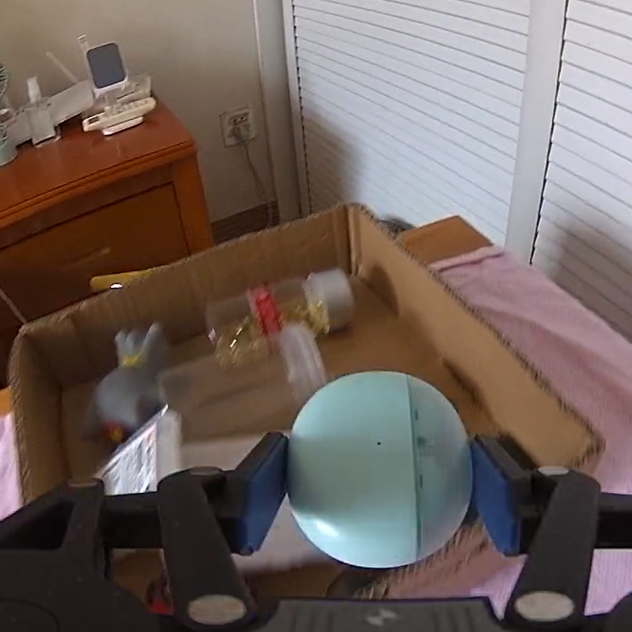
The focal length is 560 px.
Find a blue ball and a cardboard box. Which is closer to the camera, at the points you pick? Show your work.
Blue ball: pixel (380, 481), depth ≈ 13.4 cm
Cardboard box: pixel (409, 325), depth ≈ 37.6 cm
Compare the depths: 13.4 < 37.6
Closer to the camera: blue ball
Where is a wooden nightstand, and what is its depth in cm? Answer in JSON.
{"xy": [85, 203], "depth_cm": 76.5}
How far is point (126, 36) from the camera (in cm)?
98.5
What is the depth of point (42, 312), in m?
0.81
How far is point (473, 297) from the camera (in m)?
0.41
